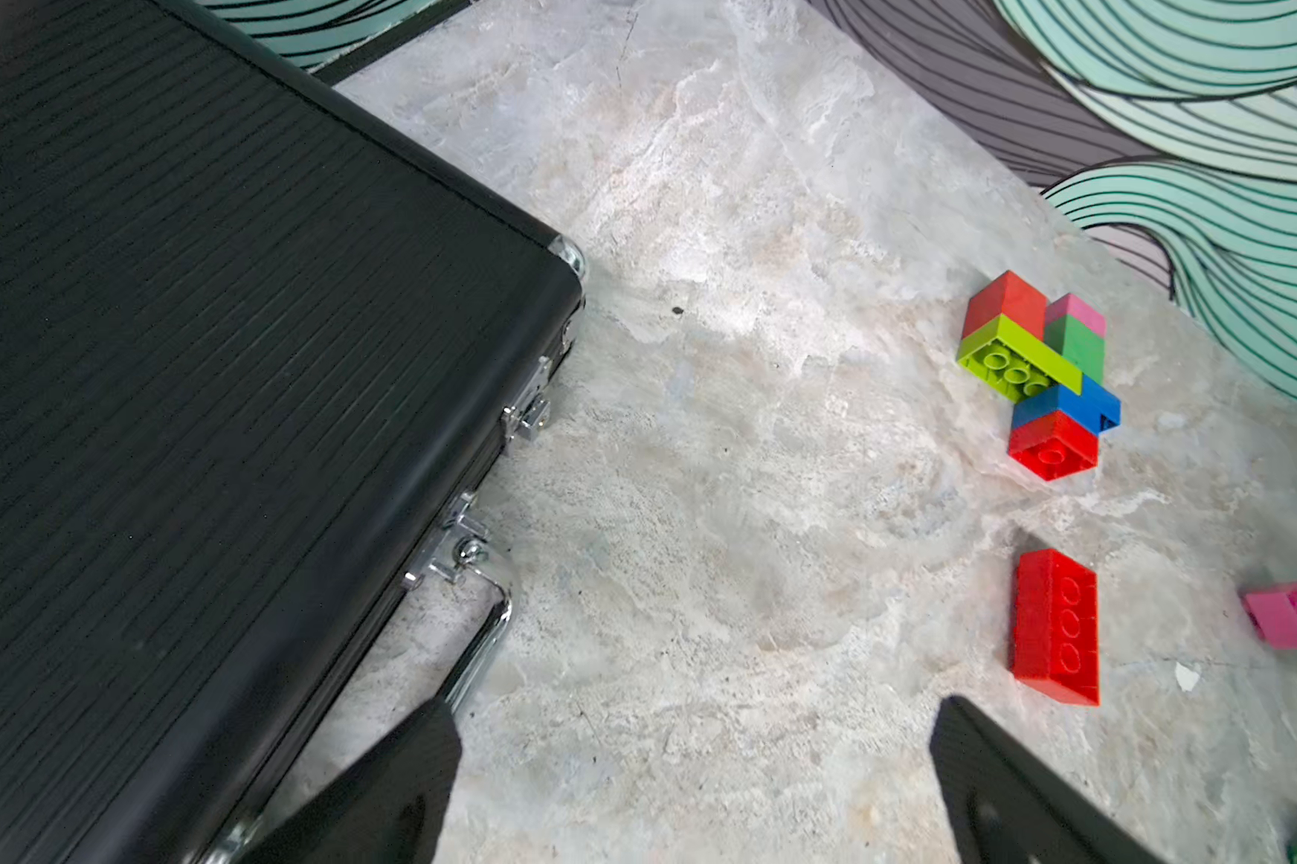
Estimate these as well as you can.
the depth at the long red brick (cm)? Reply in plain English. 25.3 centimeters from the camera.
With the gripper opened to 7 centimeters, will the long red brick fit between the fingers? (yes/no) yes
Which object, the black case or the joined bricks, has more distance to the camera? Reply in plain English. The joined bricks is more distant.
